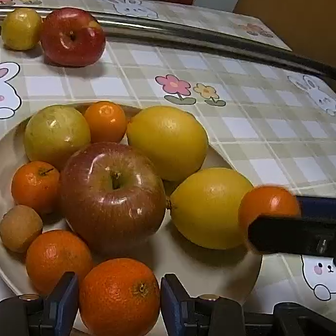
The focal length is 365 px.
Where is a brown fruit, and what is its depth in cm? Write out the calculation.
Position in the image: (20, 228)
Edges: (4, 247), (33, 210)
Span in pixels = sqrt((33 - 4)^2 + (247 - 210)^2) = 47 px
Real span ≈ 2.6 cm
Depth = focal length * real span / span in pixels = 365 * 2.6 / 47 = 20.2 cm
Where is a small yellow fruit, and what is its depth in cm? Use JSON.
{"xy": [21, 28], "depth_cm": 33.7}
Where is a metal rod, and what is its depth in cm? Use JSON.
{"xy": [174, 30], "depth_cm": 43.9}
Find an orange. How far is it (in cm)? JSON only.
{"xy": [120, 299], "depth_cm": 12.4}
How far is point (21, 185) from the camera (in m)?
0.213
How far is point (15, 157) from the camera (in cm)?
24.9
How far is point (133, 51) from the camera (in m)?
0.412
